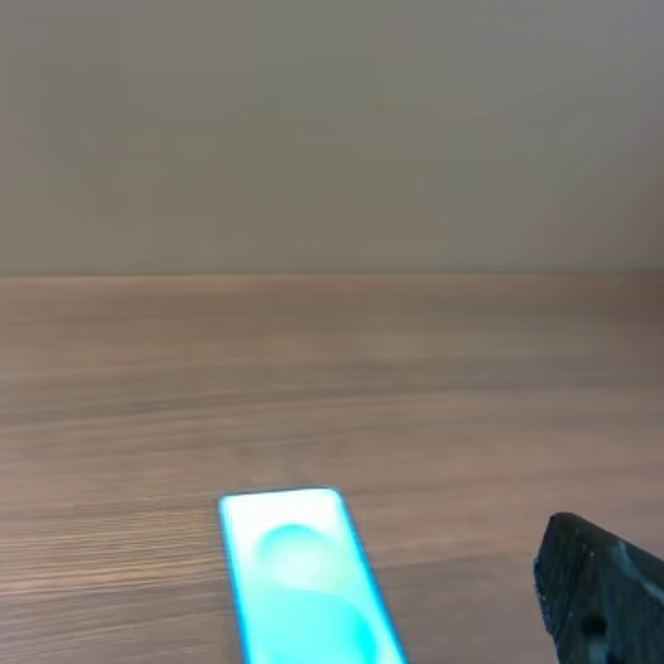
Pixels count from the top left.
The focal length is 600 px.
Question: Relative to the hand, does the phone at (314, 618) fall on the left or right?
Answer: Right

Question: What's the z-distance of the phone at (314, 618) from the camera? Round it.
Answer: 28 cm

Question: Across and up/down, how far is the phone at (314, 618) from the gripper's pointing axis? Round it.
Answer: Right: 3 cm and down: 17 cm

